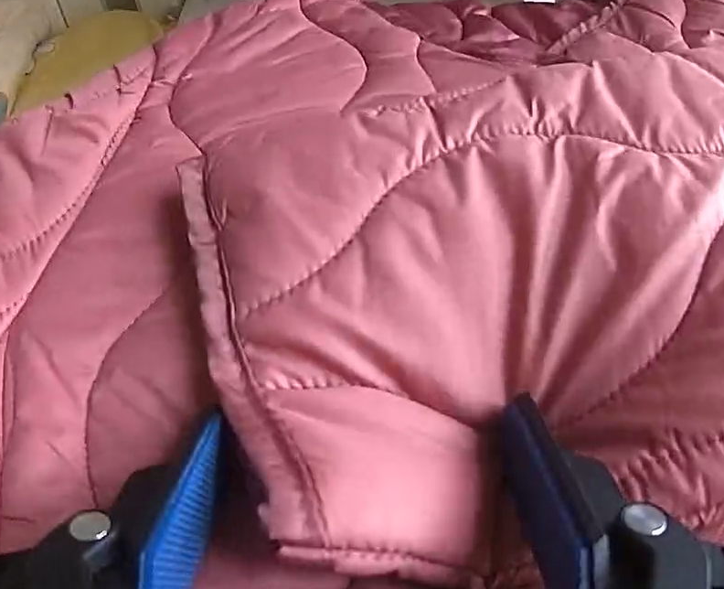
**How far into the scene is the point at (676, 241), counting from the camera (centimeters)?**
11.4 cm

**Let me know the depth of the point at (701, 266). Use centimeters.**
11.1 cm

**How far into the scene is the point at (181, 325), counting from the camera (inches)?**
5.4 in

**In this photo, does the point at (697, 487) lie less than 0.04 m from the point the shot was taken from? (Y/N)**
N

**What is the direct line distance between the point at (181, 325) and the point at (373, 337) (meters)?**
0.052 m

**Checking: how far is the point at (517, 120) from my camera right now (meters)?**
0.143 m

